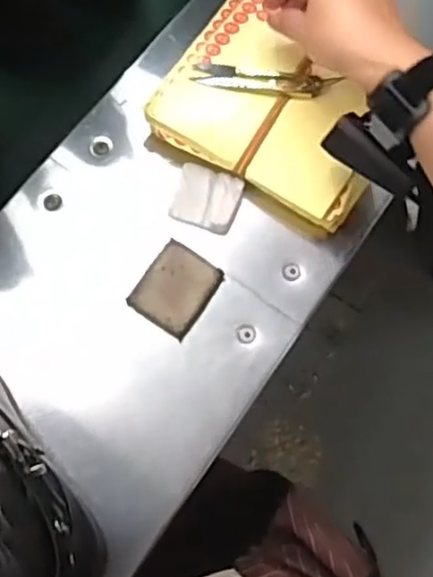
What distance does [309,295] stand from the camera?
20.05 inches

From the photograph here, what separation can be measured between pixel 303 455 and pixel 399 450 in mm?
189

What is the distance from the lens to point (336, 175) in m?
0.508

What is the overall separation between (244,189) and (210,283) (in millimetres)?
88

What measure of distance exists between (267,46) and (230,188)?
0.127 metres

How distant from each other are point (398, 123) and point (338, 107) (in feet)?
0.378

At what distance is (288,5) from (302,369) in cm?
85.4

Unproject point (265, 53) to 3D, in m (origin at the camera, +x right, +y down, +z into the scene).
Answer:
(0.039, -0.192, 0.546)

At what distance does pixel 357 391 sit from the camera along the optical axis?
132.3 centimetres

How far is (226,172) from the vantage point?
20.52 inches

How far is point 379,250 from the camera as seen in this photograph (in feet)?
4.114

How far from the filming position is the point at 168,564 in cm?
59.0

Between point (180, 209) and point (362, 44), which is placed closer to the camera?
point (362, 44)

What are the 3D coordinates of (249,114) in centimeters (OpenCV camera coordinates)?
(2.5, -13.6, 52.4)

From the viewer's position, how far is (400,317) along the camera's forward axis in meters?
1.264

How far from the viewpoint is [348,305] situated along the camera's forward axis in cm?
130.7

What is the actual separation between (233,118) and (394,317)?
2.737 ft

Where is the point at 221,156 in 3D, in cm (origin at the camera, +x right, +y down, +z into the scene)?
(0.3, -10.2, 51.7)

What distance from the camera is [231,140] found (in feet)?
1.702
